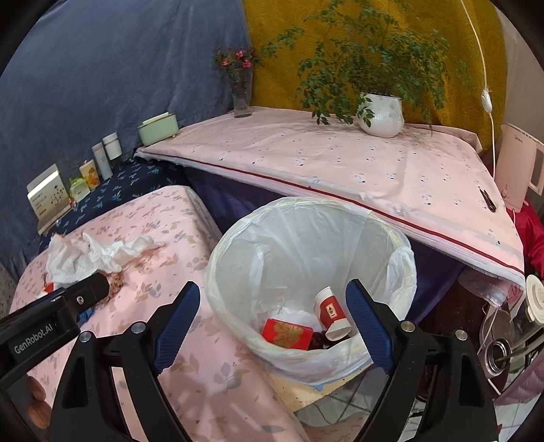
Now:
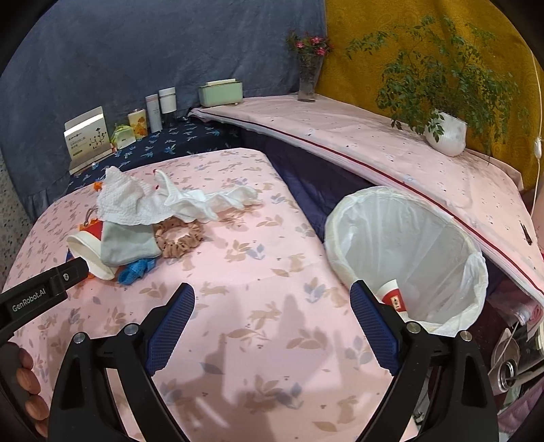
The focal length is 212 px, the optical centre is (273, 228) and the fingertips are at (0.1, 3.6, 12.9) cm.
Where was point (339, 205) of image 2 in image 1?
[227, 232]
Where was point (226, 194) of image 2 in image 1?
[129, 245]
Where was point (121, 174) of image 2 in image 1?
[60, 241]
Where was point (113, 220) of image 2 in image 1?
[58, 281]
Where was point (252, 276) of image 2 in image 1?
[150, 312]
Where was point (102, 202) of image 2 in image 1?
[50, 268]
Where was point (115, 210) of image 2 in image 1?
[58, 272]
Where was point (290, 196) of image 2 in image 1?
[194, 230]
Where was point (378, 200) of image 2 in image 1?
[281, 213]
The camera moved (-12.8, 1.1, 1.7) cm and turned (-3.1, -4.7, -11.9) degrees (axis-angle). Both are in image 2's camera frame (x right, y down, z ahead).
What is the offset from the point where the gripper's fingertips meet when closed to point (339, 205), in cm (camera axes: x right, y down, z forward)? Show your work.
Same point in image 1: (227, 232)
Lens distortion: small
Corrected for the turn = (227, 232) rotated by (3.1, 4.7, 11.9) degrees = (246, 213)
Disparity in x = 246 - 339 = -93 px
Pixels from centre = 246 - 273 = -27 px
Depth = (focal length * move right - pixels from centre * move ahead) / disparity = (212 * (-12.8) - (-27) * 1.7) / (-93) = (-2713.6 - (-45.9)) / (-93) = -2667.7 / (-93) = 28.7 cm
Right of the camera ≈ 9.3 cm
Down from the camera ≈ -3.3 cm
Offset = (right, down, depth) - fingertips = (9.3, -3.3, 28.7) - (0.1, 3.6, 12.9) = (9.2, -6.9, 15.8) cm
Would closing now pinch that exact spot? no
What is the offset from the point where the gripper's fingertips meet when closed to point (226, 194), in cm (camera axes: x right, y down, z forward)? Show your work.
Same point in image 1: (129, 245)
Lens distortion: too large to triangulate
Depth by eye ≈ 25.9 cm
Right of the camera ≈ -5.9 cm
Down from the camera ≈ -4.3 cm
Offset = (right, down, depth) - fingertips = (-5.9, -4.3, 25.9) - (0.1, 3.6, 12.9) = (-6.0, -7.9, 13.0) cm
Would closing now pinch that exact spot? no
